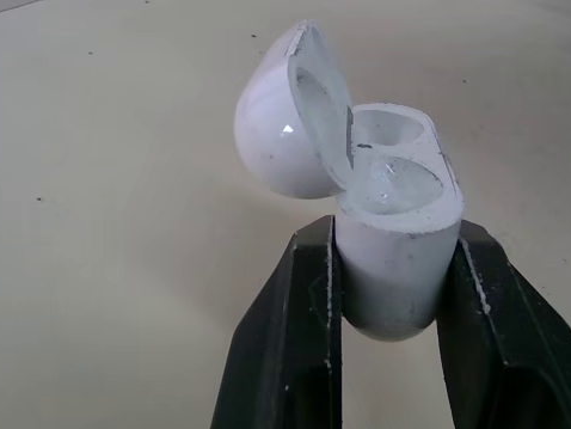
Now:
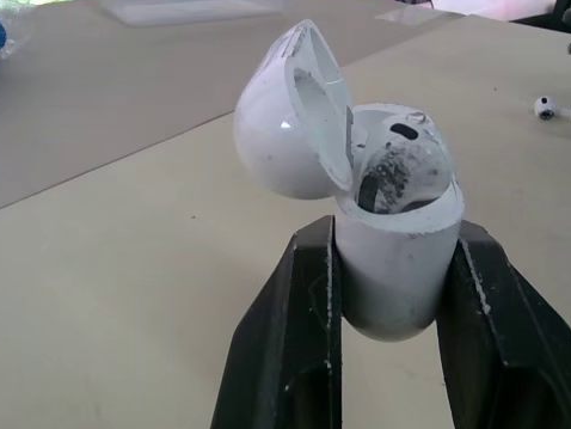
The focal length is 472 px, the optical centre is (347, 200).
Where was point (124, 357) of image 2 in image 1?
[19, 149]
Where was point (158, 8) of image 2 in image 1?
out of view
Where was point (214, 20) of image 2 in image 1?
out of view
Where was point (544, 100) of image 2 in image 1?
out of view
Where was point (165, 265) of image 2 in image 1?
[61, 87]
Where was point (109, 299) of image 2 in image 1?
[5, 110]
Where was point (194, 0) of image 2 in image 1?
out of view
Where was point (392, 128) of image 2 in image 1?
on the gripper
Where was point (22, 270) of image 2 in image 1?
out of view
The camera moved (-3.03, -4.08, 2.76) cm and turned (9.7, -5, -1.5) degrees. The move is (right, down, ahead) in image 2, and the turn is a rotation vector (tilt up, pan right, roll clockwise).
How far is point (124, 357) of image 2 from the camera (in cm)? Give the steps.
In image 1: (19, 149)
Lens distortion: too large to triangulate
Depth: about 14.4 cm
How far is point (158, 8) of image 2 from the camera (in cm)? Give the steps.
In image 1: out of view, so can't triangulate
Depth: about 45.2 cm
